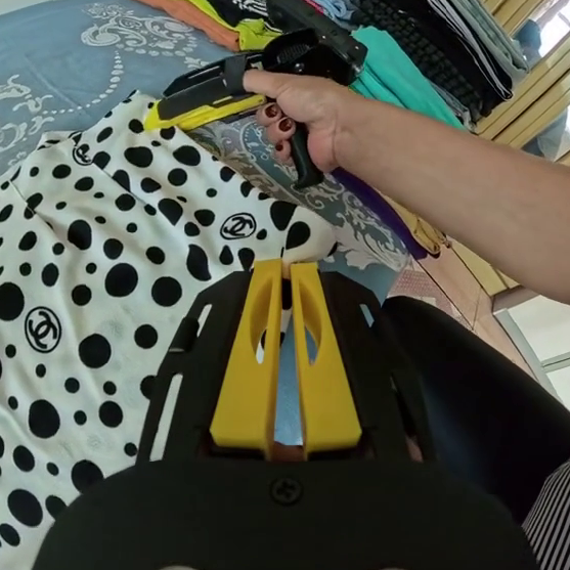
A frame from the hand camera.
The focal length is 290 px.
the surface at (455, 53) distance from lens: 623 millimeters.
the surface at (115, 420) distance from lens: 224 millimeters.
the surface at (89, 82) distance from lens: 378 millimeters.
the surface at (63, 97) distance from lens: 343 millimeters.
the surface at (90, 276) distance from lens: 265 millimeters.
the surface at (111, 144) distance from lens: 331 millimeters.
